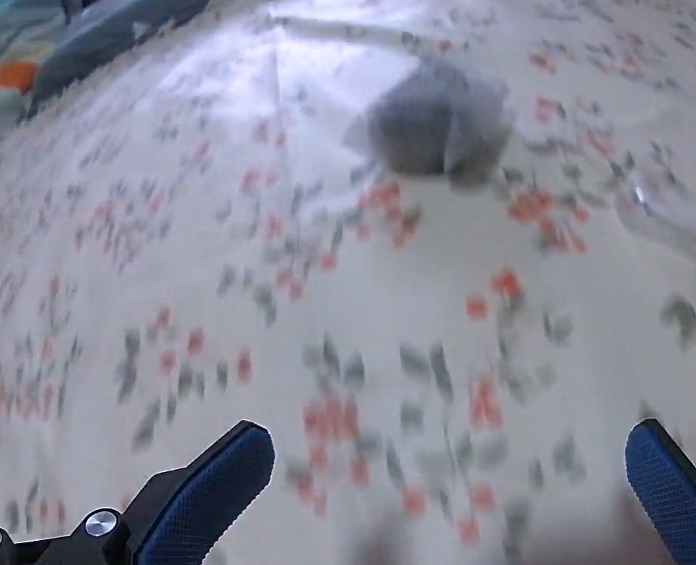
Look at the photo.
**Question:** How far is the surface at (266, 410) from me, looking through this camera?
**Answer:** 22.2 cm

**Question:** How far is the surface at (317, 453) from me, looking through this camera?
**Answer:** 20.1 cm

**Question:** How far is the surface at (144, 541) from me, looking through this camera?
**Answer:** 6.8 cm

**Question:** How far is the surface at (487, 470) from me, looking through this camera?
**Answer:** 17.5 cm

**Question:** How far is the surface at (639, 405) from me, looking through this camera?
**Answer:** 16.8 cm

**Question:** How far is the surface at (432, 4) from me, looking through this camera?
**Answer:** 46.2 cm

